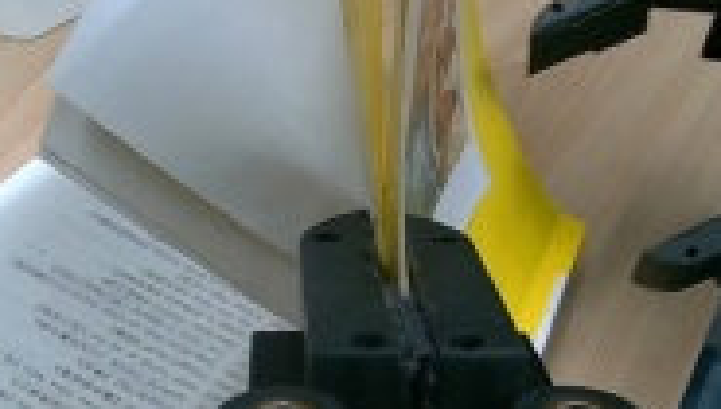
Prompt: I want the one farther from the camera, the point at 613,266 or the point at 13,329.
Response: the point at 613,266

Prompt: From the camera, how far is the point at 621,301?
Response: 30.8 centimeters

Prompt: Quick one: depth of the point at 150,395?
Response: 21.5 centimeters

